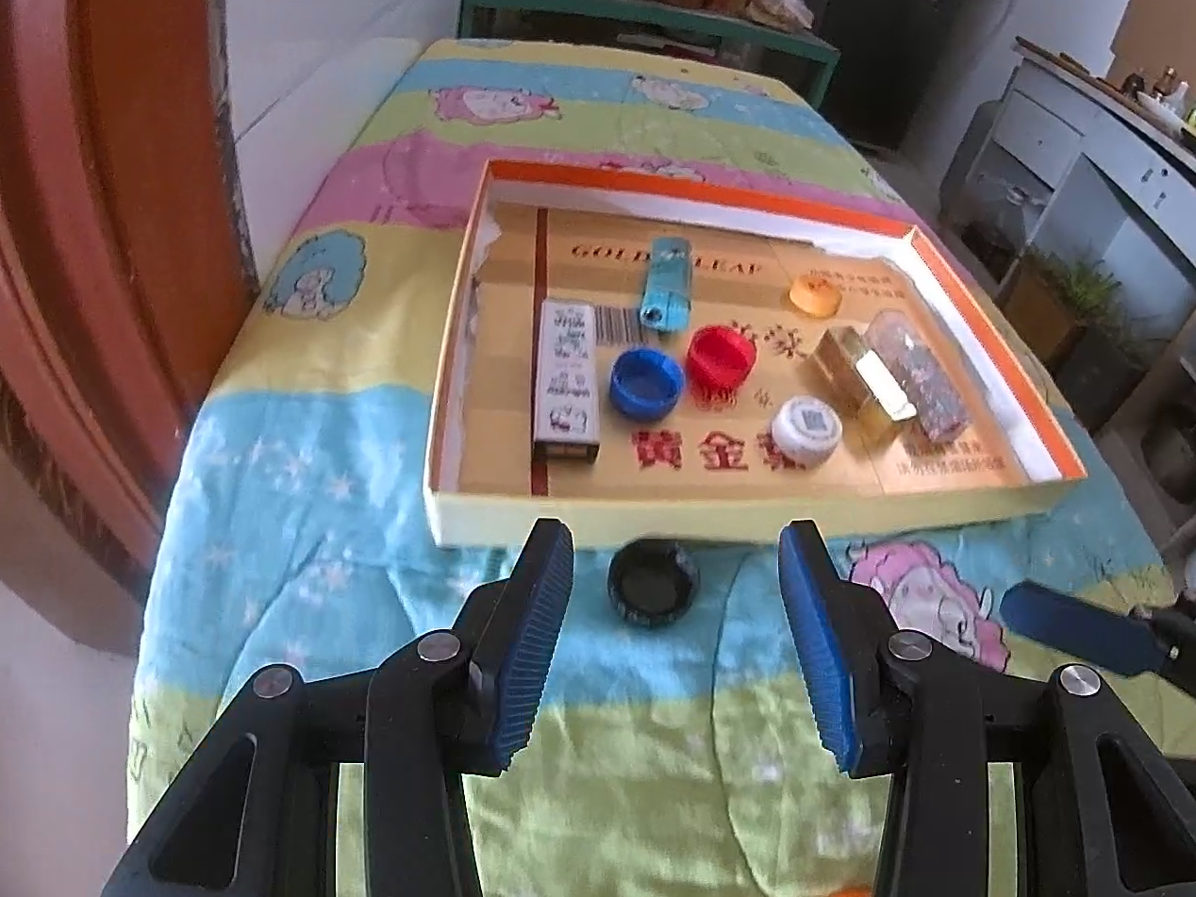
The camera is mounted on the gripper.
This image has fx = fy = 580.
So how far away from us is the black bottle cap seen at (651,577) in this picture? 183 millimetres
Quick one: is the black bottle cap seen at (651,577) under 70 millimetres wide? (Y/N) Y
